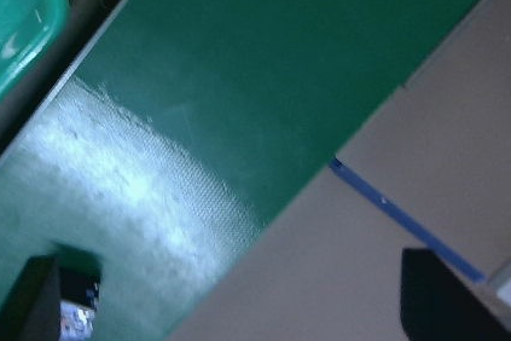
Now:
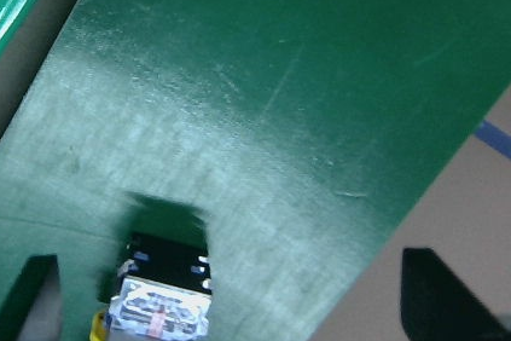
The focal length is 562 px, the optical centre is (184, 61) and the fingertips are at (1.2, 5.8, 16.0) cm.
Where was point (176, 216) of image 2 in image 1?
[84, 254]
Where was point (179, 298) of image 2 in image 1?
[75, 310]
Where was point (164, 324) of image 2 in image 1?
[64, 328]
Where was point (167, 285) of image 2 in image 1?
[69, 301]
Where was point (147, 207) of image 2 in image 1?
[62, 250]
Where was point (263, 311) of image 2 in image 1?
[133, 322]
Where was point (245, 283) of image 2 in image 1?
[124, 303]
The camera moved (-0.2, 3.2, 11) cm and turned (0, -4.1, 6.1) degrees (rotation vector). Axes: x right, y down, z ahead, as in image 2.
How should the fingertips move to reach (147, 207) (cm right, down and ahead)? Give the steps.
In image 1: (62, 250)
Lens distortion: too large to triangulate
Depth ≈ 21.7 cm
Right of the camera = (x − centre x) × depth ÷ focal length = (147 − 184) × 21.7 ÷ 562 = -1.4 cm
Down from the camera = (y − centre y) × depth ÷ focal length = (207 − 61) × 21.7 ÷ 562 = 5.6 cm
From the fingertips = (right, down, depth) − fingertips = (-1.4, 5.6, 21.7) − (1.2, 5.8, 16.0) = (-2.6, -0.2, 5.7) cm
Between the fingers? no
